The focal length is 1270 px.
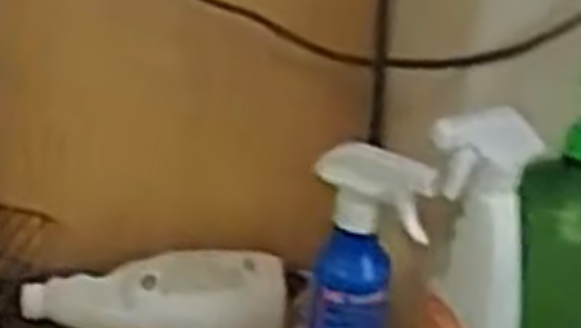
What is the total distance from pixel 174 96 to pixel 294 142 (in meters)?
0.11

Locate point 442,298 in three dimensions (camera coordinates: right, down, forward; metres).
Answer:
(0.116, 0.103, 0.973)

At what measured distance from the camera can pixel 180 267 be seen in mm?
1054

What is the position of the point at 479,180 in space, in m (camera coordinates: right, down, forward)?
(0.130, 0.011, 0.884)

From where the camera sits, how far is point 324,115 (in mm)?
1044

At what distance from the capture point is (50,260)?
1.07 metres

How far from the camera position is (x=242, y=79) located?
1.05m

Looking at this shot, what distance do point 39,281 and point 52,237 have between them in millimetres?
40

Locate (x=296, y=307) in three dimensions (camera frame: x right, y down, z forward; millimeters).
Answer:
(5, 126, 1107)

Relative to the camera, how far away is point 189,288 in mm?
1040

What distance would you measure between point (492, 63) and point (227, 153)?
0.940 feet

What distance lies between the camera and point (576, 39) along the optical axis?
3.026ft

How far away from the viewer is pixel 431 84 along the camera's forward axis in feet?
3.17

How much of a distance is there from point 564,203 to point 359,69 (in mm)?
189

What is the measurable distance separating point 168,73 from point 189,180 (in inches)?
5.44

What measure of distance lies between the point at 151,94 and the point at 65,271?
0.17 m

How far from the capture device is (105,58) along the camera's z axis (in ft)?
3.57

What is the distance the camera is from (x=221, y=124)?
3.625 feet
